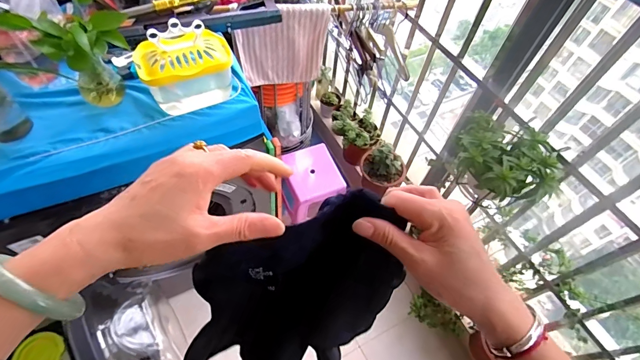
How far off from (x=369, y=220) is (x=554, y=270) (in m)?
0.967

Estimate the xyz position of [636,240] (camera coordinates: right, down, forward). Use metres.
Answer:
(0.680, 0.131, 0.745)

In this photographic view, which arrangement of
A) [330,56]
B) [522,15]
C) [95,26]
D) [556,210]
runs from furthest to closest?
1. [330,56]
2. [556,210]
3. [522,15]
4. [95,26]

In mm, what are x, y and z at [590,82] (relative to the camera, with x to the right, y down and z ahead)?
(559, -201, 717)

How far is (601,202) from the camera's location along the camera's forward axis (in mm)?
782

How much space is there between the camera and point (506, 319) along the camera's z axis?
0.835 feet

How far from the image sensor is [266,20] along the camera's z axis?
88.4 centimetres

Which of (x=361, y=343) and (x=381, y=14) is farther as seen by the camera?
(x=361, y=343)

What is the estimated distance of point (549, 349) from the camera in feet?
0.939

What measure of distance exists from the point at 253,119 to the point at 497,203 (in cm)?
78.8

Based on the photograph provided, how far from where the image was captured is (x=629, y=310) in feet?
2.861

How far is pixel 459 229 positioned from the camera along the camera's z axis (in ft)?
0.864

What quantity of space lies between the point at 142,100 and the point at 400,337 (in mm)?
1166

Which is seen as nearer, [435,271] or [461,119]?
[435,271]

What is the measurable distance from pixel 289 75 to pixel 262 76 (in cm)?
9.4

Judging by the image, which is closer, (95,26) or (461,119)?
(95,26)

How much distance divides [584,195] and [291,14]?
2.960 ft

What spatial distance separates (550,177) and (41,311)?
2.837 feet

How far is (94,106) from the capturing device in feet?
2.477

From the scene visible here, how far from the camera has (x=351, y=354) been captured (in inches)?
50.24

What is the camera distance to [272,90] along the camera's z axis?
128.2 centimetres

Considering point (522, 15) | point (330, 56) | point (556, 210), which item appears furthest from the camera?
point (330, 56)

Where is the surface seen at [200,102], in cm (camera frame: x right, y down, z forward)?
(-26.8, -17.3, 77.6)
